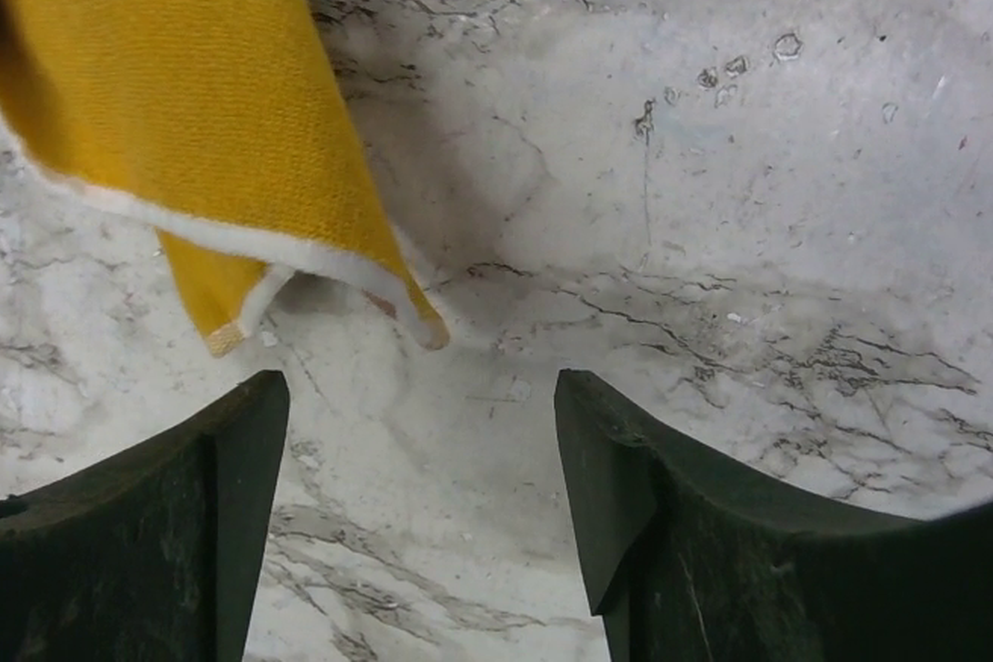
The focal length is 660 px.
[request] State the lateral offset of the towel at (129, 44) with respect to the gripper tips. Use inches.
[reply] Laterally, the towel at (129, 44) lies away from the gripper tips by 2.4 inches to the left.
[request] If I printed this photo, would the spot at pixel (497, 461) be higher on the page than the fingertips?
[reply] No.
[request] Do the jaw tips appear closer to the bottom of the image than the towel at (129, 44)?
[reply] Yes.
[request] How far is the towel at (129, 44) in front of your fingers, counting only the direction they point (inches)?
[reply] The axial distance from the jaws to the towel at (129, 44) is 2.0 inches.
